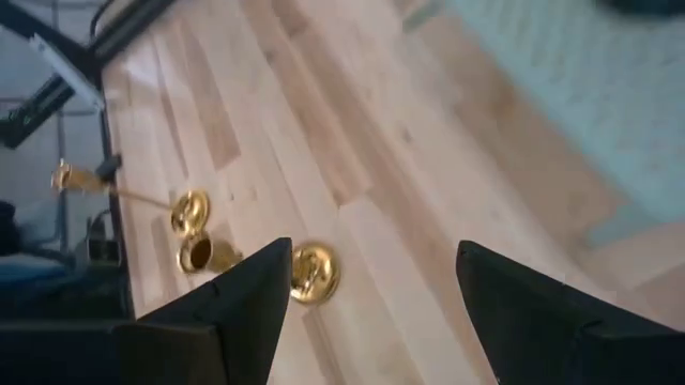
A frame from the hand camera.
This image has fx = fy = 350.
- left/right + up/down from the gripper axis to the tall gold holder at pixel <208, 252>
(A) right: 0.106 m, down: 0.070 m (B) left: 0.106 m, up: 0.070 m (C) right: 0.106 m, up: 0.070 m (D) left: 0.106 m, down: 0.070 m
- D
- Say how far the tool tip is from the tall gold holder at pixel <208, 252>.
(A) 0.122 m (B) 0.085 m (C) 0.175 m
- C
